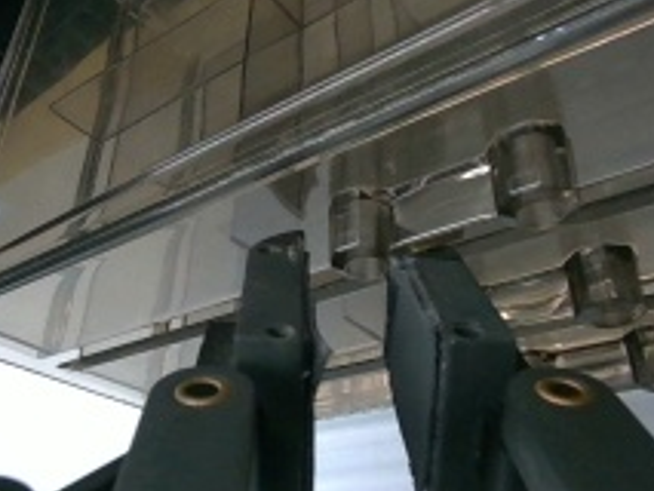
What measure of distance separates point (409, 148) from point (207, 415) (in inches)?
1.77

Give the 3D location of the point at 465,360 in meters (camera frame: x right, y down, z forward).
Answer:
(0.015, 0.013, 0.076)

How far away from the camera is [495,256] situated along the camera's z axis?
3.63 inches

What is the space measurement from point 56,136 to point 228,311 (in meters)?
0.088

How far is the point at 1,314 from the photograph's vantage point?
5.31 inches

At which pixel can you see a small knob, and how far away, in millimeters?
(354,231), 84 millimeters

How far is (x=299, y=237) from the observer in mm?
90

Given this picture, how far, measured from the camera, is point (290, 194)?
0.306 ft

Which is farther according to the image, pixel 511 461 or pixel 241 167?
pixel 241 167

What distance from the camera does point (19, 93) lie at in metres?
0.171

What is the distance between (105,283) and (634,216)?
0.297 feet

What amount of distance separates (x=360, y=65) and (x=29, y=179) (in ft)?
0.360

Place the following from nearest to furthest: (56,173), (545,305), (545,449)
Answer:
(545,449), (545,305), (56,173)

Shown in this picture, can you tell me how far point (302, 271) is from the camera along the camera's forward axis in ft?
0.287

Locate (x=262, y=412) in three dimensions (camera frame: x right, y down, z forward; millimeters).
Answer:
(-7, 19, 74)

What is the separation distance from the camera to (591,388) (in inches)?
2.84

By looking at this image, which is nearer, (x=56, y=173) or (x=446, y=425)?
(x=446, y=425)

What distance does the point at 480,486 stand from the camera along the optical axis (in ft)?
0.261
